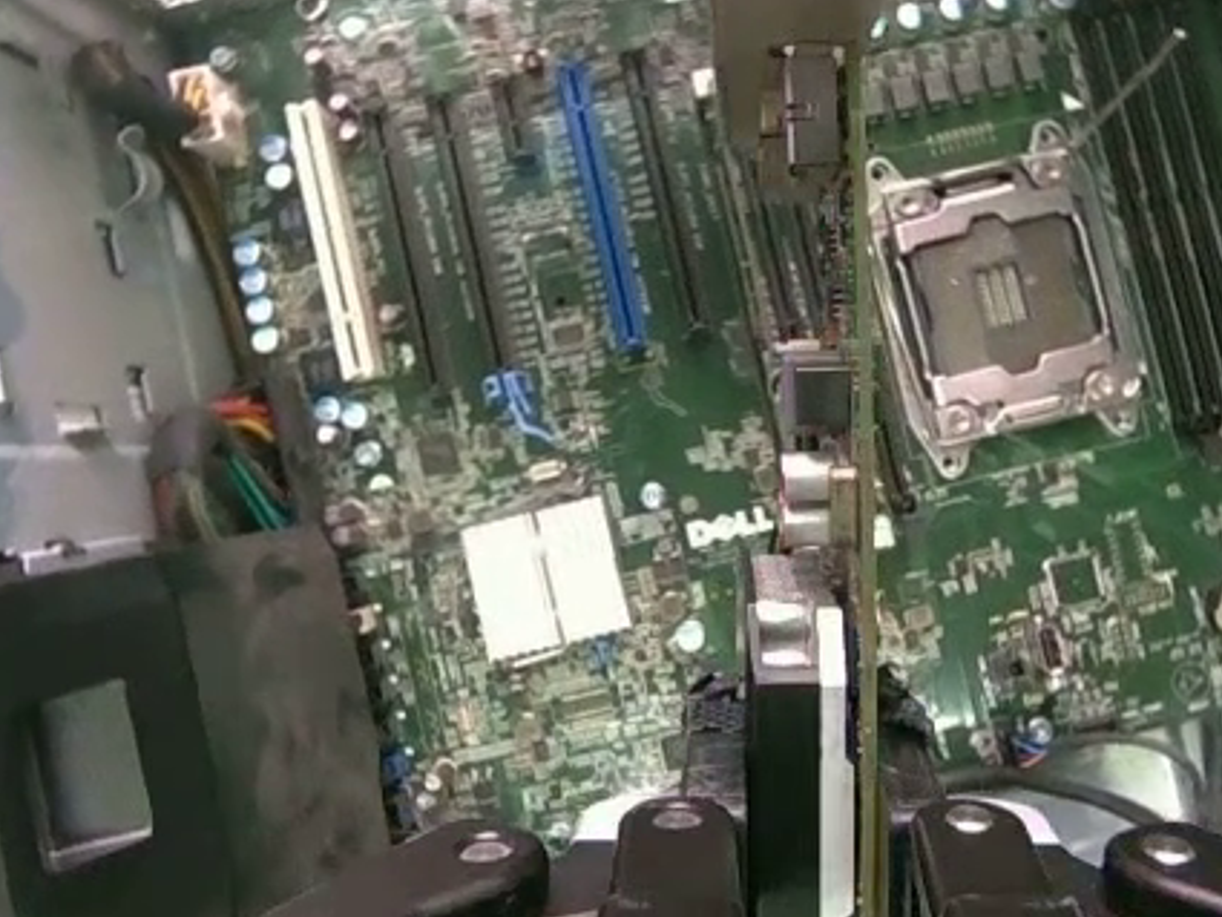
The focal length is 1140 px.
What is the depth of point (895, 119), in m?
0.360
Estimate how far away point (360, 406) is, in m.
0.343
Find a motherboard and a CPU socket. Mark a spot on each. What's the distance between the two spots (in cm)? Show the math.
Motherboard: at (524, 286), depth ≈ 35.4 cm
CPU socket: at (1010, 329), depth ≈ 35.5 cm
Gap across the image ≈ 15.3 cm
Depth gap = 35.5 - 35.4 = 0.1 cm
Distance = √(gap across the image² + depth gap²) = √(15.3² + 0.1²) = 15.3 cm
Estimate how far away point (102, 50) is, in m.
0.294
